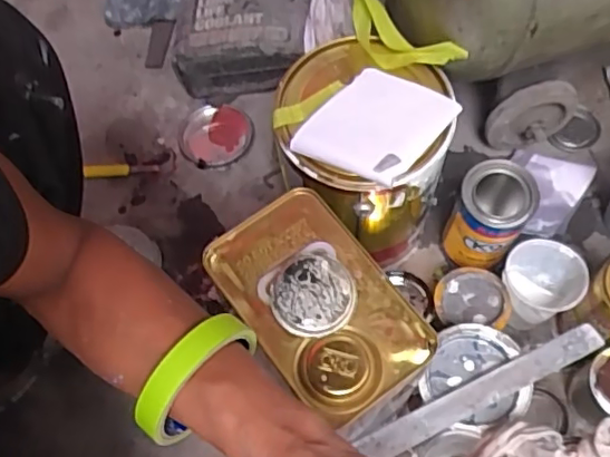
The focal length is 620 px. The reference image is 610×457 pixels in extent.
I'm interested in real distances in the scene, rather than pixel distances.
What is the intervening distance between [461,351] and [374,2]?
329 mm

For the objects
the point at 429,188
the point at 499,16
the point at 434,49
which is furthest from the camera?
the point at 429,188

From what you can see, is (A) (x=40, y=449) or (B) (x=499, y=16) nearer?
(B) (x=499, y=16)

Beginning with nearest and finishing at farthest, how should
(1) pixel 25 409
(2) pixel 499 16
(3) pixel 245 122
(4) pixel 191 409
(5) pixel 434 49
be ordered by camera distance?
1. (4) pixel 191 409
2. (2) pixel 499 16
3. (5) pixel 434 49
4. (1) pixel 25 409
5. (3) pixel 245 122

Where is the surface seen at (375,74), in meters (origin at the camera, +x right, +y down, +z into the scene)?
(0.065, -0.143, 0.586)

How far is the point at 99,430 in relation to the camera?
66.4 centimetres

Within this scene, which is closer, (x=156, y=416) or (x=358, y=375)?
(x=156, y=416)

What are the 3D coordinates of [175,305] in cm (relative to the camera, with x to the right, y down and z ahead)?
(-8.2, 4.9, 39.3)

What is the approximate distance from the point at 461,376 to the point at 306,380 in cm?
20.4

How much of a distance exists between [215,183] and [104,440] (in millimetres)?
335

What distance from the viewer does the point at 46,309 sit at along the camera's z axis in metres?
0.39

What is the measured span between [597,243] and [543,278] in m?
0.13

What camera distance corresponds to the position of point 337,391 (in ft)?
1.38

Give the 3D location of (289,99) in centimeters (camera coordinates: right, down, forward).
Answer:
(-1.5, -12.2, 59.9)

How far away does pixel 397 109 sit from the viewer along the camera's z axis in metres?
0.57

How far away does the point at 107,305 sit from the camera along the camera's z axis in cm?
37.8

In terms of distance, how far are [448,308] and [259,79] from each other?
1.308 ft

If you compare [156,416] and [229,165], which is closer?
[156,416]

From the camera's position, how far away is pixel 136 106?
87.3 cm

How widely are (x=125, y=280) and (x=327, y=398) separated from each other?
15.5cm

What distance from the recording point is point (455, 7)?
51.9 centimetres

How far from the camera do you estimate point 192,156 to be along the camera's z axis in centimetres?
82.6

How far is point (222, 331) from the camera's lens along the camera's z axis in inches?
14.86
